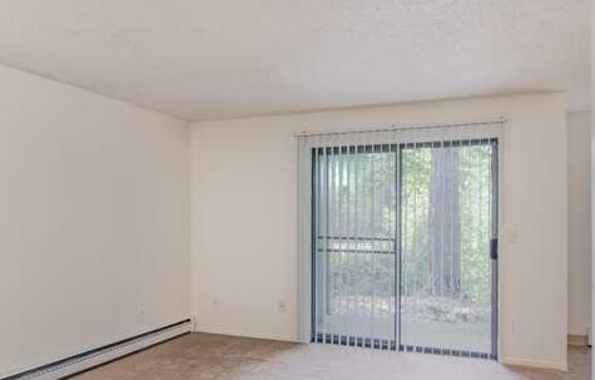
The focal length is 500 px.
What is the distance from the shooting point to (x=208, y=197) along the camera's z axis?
18.2 feet

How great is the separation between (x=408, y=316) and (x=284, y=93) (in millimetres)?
2316

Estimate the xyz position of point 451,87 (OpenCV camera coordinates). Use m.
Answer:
(1.23, -0.82, 4.17)

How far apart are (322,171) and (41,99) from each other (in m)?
2.60

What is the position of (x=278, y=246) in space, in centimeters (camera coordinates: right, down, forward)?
(-20, 59, 524)

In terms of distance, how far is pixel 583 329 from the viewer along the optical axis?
5169 millimetres

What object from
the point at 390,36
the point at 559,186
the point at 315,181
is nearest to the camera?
the point at 390,36

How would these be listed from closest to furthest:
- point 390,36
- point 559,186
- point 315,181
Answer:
1. point 390,36
2. point 559,186
3. point 315,181

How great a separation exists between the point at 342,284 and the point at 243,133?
6.24 ft

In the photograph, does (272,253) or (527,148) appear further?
(272,253)

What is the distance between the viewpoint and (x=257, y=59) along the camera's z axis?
3.41 metres

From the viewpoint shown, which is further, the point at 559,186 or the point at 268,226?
the point at 268,226

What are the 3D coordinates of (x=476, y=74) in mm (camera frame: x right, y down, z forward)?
(1307, -840, 3820)

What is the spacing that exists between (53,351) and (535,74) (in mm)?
4162

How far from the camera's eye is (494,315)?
14.7ft

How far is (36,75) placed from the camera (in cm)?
368

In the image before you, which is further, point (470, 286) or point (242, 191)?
point (242, 191)

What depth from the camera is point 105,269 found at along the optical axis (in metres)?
4.29

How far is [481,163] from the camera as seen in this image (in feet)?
14.8

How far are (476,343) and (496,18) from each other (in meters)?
2.92

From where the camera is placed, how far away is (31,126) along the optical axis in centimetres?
363

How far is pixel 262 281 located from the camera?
530cm

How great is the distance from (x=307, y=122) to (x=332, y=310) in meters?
1.90
